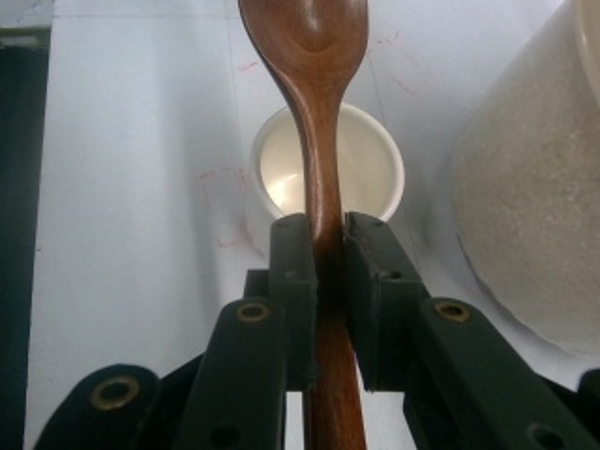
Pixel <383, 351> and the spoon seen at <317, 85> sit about 6.5 cm from each other.
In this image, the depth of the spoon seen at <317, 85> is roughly 10.2 cm.
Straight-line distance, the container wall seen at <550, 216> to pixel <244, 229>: 14.2 cm.
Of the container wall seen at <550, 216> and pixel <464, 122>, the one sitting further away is pixel <464, 122>.
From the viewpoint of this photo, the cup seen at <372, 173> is 18.0 cm away.
